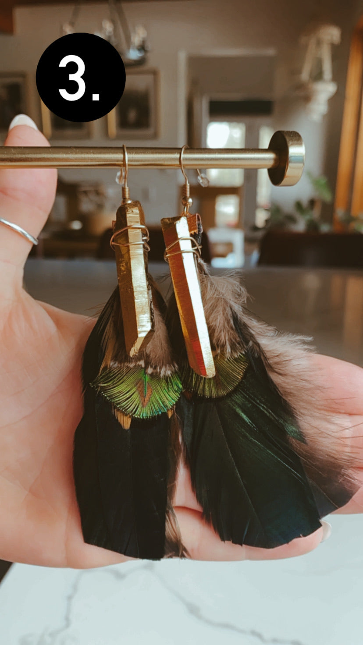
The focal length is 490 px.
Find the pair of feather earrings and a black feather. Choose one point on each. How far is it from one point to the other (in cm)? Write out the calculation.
Pair of feather earrings: at (196, 410), depth ≈ 14.0 cm
Black feather: at (119, 467), depth ≈ 13.8 cm
Gap across the image ≈ 2.7 cm
Depth gap = 14.0 - 13.8 = 0.2 cm
Straight-line distance = √(gap across the image² + depth gap²) = √(2.7² + 0.2²) = 2.7 cm
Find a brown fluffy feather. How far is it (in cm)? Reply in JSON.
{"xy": [286, 378], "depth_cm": 14.3}
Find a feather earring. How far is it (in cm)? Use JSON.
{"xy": [128, 412], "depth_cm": 13.7}
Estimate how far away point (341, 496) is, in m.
0.149
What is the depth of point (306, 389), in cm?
14.4
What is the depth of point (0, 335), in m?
0.143
